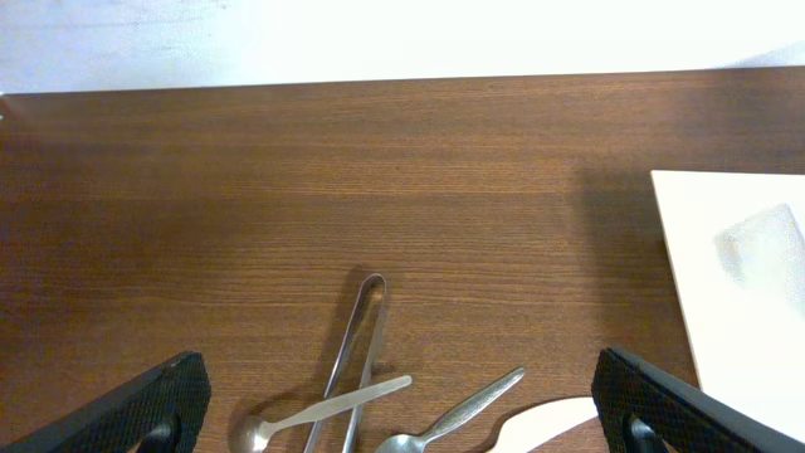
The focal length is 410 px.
(1) how far ahead of the gripper tips is the thin metal utensil at 375,278 along its axis
Tell me briefly.
Solution: 217 millimeters in the pointing direction.
(2) Estimate the sideways and vertical offset of the small spoon at 454,417 from the gripper's line of sight. Tell me briefly.
Solution: You'd go 36 millimeters to the right and 175 millimeters down.
(3) In order to align with the thin metal utensil at 375,278, should the arm translate left or right? Tell me briefly.
Solution: Looks like left.
(4) How much does the wrist need to advance for the fingertips to be even with the small spoon at 454,417? Tell me briefly.
Solution: It's 130 millimeters.
